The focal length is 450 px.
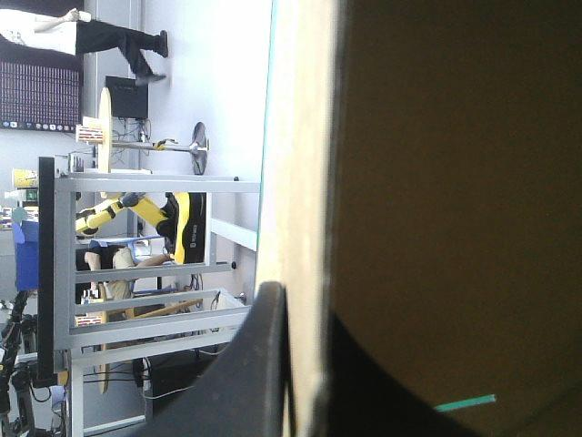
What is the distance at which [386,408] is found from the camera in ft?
0.21

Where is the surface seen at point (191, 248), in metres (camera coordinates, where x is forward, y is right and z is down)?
(1.954, -0.416, 0.226)

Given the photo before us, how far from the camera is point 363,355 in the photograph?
0.265 ft

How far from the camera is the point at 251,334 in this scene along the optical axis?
0.09 metres

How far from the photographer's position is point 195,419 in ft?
0.20

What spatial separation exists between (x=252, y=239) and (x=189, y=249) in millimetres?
536

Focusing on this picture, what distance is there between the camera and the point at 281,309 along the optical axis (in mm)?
100

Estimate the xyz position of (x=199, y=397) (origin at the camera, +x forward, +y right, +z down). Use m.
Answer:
(0.068, -0.013, 0.030)

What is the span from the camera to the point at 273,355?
81 mm

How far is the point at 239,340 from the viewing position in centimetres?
8.7

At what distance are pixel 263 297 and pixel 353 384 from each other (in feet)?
0.12

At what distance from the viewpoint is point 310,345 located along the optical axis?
8.4 centimetres

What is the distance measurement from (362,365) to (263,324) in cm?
2.3

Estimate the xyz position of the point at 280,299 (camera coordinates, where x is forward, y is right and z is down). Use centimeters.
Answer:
(10.4, -0.2, 2.4)

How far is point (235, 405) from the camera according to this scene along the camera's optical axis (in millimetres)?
66

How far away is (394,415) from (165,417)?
0.03m
